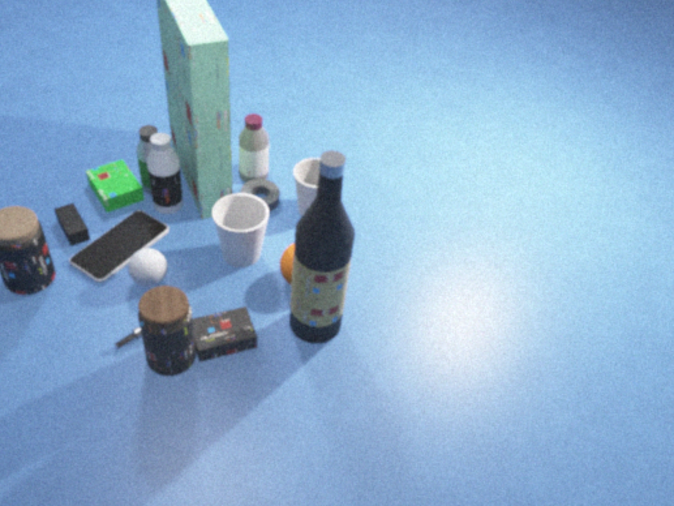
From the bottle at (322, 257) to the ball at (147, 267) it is 28.7 cm.
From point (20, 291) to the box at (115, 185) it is 24.3 cm.
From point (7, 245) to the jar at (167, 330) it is 26.6 cm.
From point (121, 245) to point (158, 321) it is 27.7 cm.
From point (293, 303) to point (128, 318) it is 24.4 cm.
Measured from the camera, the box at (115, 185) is 112.1 cm away.
